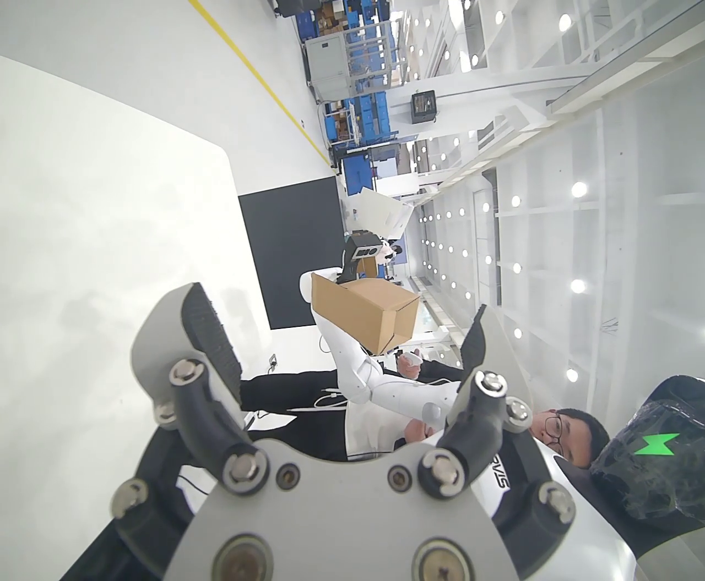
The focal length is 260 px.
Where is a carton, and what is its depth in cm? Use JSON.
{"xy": [358, 311], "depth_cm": 40.0}
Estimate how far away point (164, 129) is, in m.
0.511
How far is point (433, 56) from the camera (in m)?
5.469
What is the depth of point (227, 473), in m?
0.056
